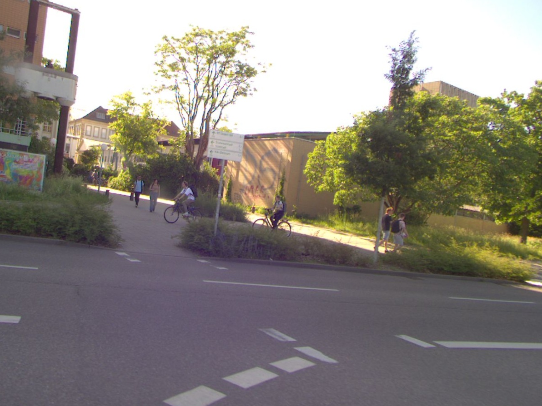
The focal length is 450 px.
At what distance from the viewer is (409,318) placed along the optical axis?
7.98 m

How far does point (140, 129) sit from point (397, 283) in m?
39.5

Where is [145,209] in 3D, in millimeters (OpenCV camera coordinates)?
(-6701, 321, 23337)

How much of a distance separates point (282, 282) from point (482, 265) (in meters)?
9.57

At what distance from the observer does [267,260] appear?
1256 centimetres

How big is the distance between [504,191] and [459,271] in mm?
7619

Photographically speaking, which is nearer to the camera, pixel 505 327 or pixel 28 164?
pixel 505 327

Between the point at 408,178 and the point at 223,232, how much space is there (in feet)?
19.1

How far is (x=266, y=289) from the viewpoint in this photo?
8.58 metres

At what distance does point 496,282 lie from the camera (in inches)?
641

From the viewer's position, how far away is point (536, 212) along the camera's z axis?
109 ft

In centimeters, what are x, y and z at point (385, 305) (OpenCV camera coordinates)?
(214, 188, 893)

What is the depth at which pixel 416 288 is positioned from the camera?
1227 centimetres

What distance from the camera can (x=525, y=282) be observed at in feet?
56.9

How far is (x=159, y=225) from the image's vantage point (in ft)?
55.3

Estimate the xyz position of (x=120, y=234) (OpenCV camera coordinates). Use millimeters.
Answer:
(-4585, 933, 13195)

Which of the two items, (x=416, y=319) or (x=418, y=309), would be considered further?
(x=418, y=309)

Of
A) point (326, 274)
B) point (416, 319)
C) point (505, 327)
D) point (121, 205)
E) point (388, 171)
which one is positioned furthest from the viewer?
point (121, 205)

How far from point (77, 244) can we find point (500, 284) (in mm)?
13774

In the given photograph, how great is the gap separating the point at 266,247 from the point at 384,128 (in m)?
5.24

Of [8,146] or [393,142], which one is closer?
[393,142]

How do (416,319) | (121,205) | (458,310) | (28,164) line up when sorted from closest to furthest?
(416,319) < (458,310) < (28,164) < (121,205)

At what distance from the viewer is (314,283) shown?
1046 cm
